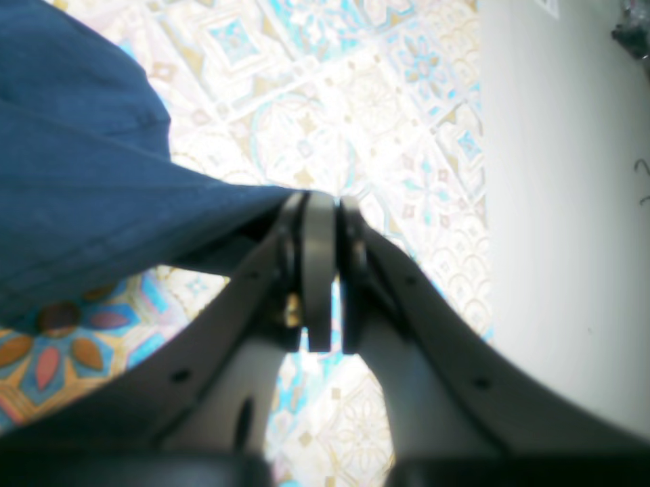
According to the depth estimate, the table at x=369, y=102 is 31.8 cm from the camera.
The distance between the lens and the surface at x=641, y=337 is 50.9 cm.
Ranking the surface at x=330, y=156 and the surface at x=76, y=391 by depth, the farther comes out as the surface at x=330, y=156.
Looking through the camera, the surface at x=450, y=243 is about 33.5 cm away.
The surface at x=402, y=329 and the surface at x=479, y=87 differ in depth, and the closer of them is the surface at x=402, y=329.
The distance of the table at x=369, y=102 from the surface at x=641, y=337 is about 51.3 cm.
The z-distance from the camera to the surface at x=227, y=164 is 24.0 cm.
